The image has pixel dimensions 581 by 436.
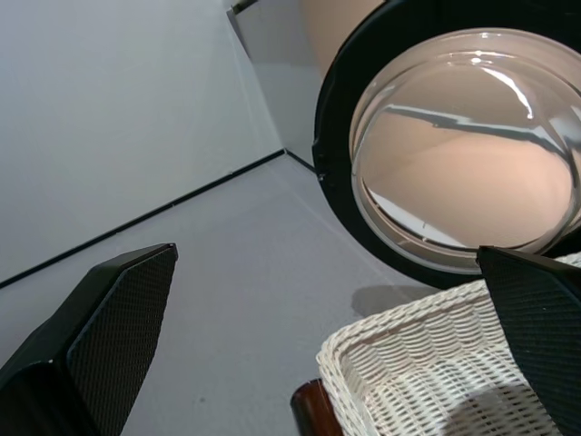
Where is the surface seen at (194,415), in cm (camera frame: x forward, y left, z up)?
(74.3, 19.8, -40.7)

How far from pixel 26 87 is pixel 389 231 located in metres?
1.58

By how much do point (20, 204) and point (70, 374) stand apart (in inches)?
75.36

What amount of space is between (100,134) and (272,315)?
120.4cm

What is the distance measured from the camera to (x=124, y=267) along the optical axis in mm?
87

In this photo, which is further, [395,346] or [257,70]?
[257,70]

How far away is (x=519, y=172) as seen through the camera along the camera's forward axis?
369 millimetres

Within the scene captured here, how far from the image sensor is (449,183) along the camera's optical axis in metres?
0.42

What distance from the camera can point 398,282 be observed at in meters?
0.88

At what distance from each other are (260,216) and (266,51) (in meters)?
0.64

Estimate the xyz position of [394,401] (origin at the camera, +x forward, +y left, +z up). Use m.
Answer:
(0.298, -0.089, -0.151)

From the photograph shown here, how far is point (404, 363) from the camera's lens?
0.31m

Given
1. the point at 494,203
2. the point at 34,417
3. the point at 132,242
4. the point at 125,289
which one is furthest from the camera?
the point at 132,242

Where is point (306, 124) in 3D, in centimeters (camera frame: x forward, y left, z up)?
(137.1, -6.9, 37.5)

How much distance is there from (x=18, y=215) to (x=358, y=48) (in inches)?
69.92

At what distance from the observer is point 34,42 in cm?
133.5

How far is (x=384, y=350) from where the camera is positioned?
29.7cm

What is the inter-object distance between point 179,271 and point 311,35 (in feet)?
2.82

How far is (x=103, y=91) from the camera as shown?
1490 mm

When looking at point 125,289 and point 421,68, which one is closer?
point 125,289

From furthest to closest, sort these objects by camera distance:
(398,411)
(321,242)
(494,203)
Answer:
(321,242) > (494,203) > (398,411)

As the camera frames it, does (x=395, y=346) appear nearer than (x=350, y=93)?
Yes

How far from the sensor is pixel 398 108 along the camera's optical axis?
0.41 metres
